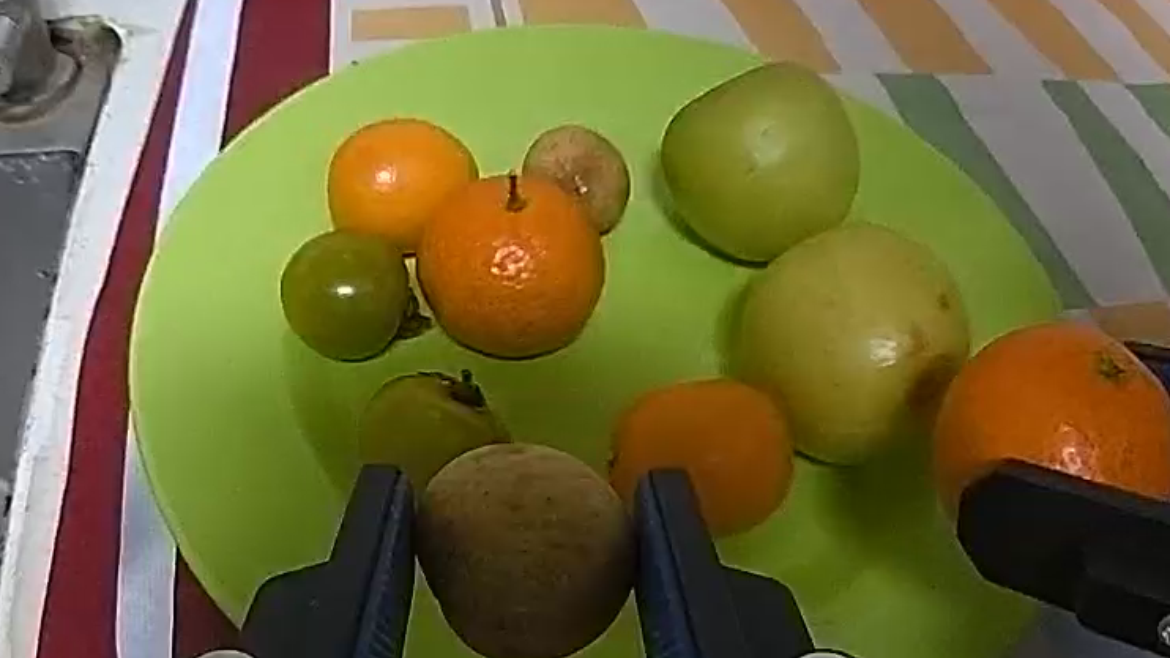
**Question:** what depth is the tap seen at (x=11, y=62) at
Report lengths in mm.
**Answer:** 278 millimetres.

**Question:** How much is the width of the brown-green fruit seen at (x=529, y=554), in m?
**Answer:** 0.025 metres.

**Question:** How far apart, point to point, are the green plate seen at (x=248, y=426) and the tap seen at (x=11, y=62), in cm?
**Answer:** 17.1 centimetres.

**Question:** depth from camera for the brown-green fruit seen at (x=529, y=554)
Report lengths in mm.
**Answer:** 108 millimetres.

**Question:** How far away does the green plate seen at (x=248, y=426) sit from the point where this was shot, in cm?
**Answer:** 18.8 centimetres.

